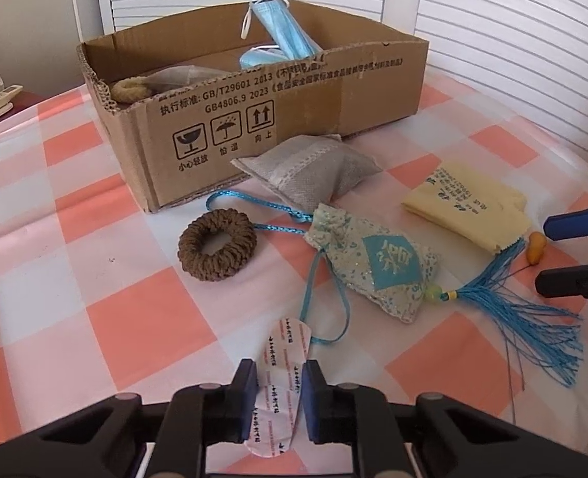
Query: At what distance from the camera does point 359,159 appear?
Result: The depth is 10.1 inches.
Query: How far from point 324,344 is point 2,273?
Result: Close to 8.1 inches.
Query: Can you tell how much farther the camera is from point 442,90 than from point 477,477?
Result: It's 13.4 inches farther away.
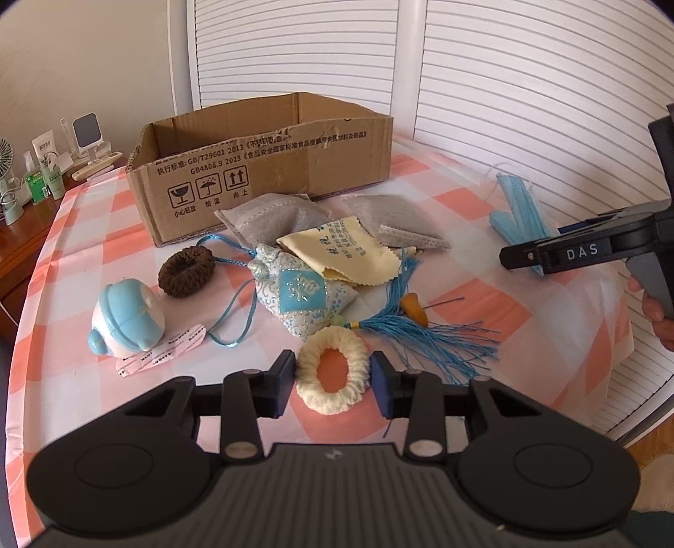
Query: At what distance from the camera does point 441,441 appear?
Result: The depth is 2.4 inches.
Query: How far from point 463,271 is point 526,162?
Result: Close to 13.1 inches.
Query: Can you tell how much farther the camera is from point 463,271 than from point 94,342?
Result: It's 3.7 inches farther away.
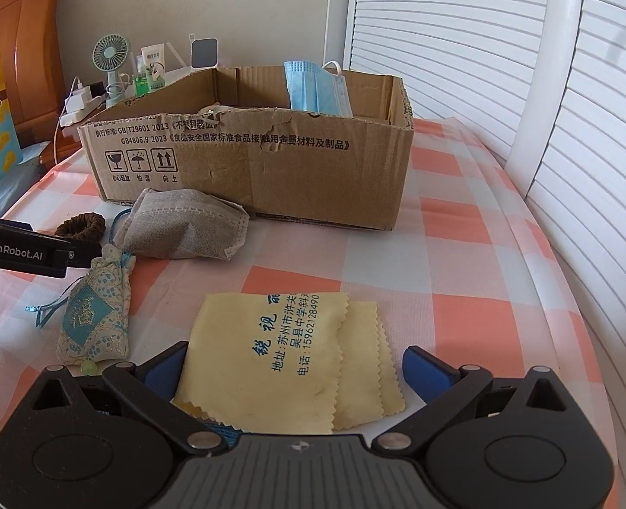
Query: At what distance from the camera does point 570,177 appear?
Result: The depth is 10.4 inches.
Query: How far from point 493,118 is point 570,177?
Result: Close to 7.2 inches.
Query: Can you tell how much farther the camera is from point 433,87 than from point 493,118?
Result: It's 5.0 inches farther away.
